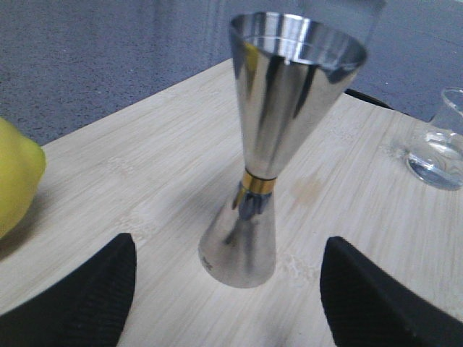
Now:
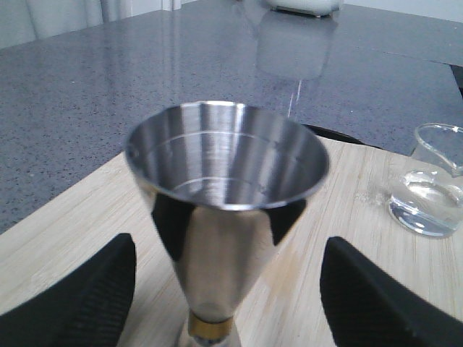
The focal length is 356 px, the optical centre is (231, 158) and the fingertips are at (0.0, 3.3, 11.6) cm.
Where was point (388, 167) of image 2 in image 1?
[413, 130]
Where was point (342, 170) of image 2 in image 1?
[369, 127]
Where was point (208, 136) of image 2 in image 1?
[279, 42]
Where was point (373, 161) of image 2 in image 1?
[399, 124]
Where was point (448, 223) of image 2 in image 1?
[457, 178]
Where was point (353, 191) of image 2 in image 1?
[377, 143]
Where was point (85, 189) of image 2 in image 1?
[147, 106]
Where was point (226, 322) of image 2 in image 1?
[269, 182]
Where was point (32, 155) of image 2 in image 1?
[98, 77]
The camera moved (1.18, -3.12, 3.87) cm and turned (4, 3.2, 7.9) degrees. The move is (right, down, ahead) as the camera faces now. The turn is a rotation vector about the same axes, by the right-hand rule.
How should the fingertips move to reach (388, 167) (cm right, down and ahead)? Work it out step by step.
Match in image 1: (413, 130)
Lens distortion: small
With the camera's turn undone = (413, 130) rotated by (-4, -3.2, -7.9) degrees = (384, 133)
Parallax in y = 133 - 167 = -34 px
Pixels from centre = 133 - 158 = -25 px
Depth = (focal length × move down - pixels from centre × move ahead) / parallax = (356 × (-3.12) - (-25) × 3.87) / (-34) = (-1110.72 - (-96.75)) / (-34) = -1013.97 / (-34) = 29.8 cm
Right of the camera = (x - centre x) × depth / focal length = (388 - 231) × 29.8 / 356 = 13.1 cm
Down from the camera = (y - centre y) × depth / focal length = (167 - 158) × 29.8 / 356 = 0.8 cm
From the fingertips = (right, down, depth) - fingertips = (13.1, 0.8, 29.8) - (0.0, 3.3, 11.6) = (13.1, -2.5, 18.2) cm
Between the fingers? no
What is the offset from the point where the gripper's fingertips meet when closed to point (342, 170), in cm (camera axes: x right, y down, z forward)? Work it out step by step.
Match in image 1: (369, 127)
Lens distortion: small
With the camera's turn undone = (369, 127) rotated by (-4, -3.2, -7.9) degrees = (342, 135)
Parallax in y = 135 - 170 = -35 px
Pixels from centre = 135 - 158 = -23 px
Depth = (focal length × move down - pixels from centre × move ahead) / parallax = (356 × (-3.12) - (-23) × 3.87) / (-35) = (-1110.72 - (-89.01)) / (-35) = -1021.71 / (-35) = 29.2 cm
Right of the camera = (x - centre x) × depth / focal length = (342 - 231) × 29.2 / 356 = 9.1 cm
Down from the camera = (y - centre y) × depth / focal length = (170 - 158) × 29.2 / 356 = 1.0 cm
From the fingertips = (right, down, depth) - fingertips = (9.1, 1.0, 29.2) - (0.0, 3.3, 11.6) = (9.1, -2.3, 17.6) cm
Between the fingers? no
